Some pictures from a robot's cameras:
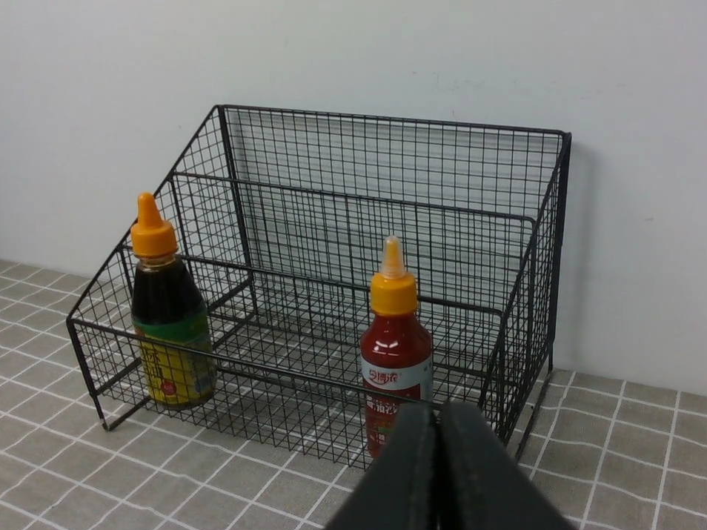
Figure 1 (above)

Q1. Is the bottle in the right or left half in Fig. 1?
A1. Left.

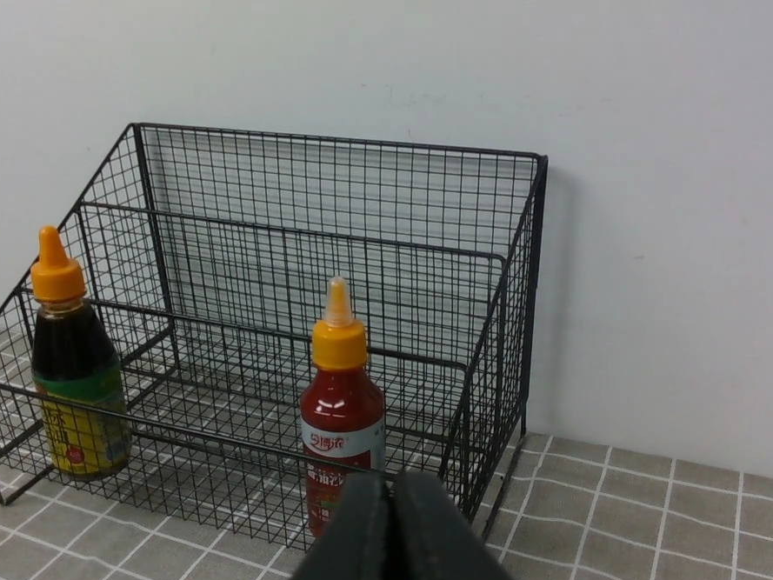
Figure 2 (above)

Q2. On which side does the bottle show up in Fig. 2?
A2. Left.

